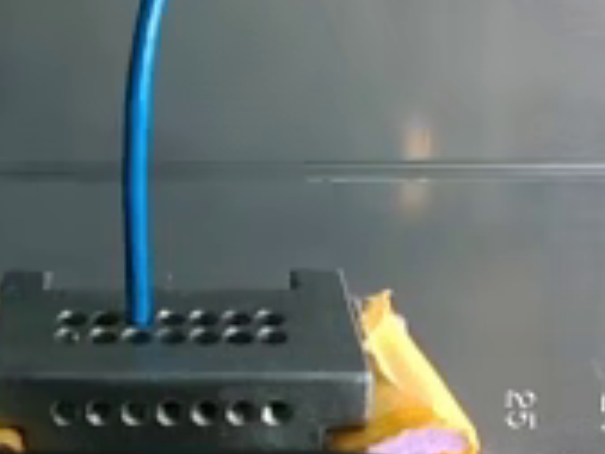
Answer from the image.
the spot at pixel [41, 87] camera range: 9.9 inches.
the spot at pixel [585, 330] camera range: 9.9 inches.
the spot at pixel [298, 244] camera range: 10.0 inches.
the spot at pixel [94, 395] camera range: 4.2 inches.
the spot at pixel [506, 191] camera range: 9.7 inches.
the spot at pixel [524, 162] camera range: 9.6 inches.
